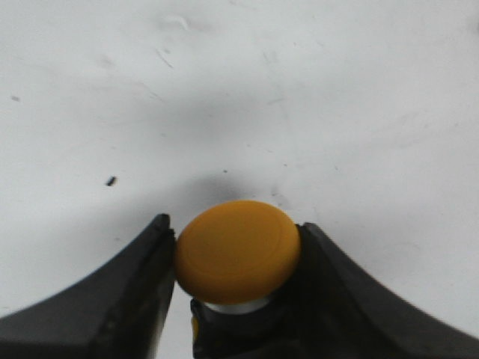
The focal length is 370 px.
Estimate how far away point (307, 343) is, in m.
0.106
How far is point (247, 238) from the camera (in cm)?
11.1
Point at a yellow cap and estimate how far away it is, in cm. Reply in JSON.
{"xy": [238, 250], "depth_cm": 10.7}
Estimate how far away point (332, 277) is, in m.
0.090
